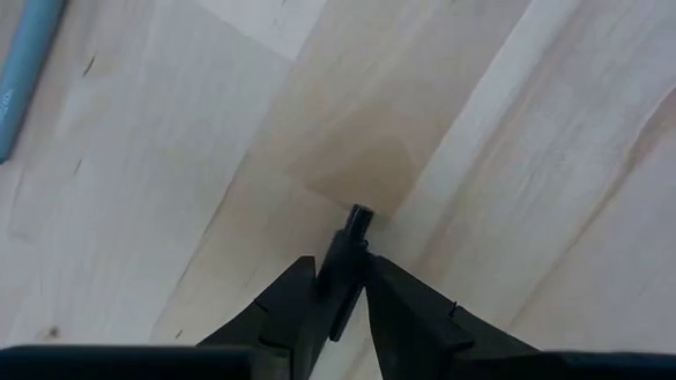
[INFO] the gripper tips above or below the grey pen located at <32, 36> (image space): below
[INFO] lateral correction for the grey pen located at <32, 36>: left 4 inches
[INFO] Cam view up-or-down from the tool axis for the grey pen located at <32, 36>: up
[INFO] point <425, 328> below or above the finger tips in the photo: below
